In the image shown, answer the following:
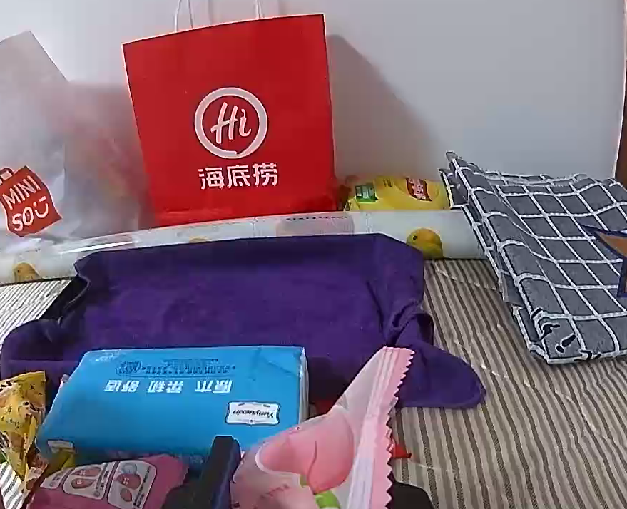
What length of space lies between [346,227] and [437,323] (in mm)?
148

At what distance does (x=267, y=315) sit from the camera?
15.18 inches

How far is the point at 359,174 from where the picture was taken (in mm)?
610

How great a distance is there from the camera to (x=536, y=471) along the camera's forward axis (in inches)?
8.83

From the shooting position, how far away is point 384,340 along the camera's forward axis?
1.088 ft

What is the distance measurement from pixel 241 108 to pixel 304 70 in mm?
81

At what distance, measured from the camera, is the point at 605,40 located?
0.483 meters

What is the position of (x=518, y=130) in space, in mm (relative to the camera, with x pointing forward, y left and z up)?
(567, -291, 189)

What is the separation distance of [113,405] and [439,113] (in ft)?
1.737

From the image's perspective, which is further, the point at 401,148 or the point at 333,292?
the point at 401,148

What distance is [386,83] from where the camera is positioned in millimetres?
552

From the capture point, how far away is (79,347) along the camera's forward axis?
358 millimetres

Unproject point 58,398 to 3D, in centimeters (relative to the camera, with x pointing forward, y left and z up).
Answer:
(22.3, 15.4, -8.1)

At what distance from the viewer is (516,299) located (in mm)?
363

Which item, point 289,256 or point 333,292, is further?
point 289,256

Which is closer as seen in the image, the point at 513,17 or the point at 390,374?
the point at 390,374

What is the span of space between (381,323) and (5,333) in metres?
0.401

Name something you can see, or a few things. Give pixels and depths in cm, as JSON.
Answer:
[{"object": "blue tissue pack", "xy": [182, 399], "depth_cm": 21.9}, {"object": "pink peach-print packet", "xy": [318, 485], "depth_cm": 8.9}, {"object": "striped bed", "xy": [589, 449], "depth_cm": 23.3}]
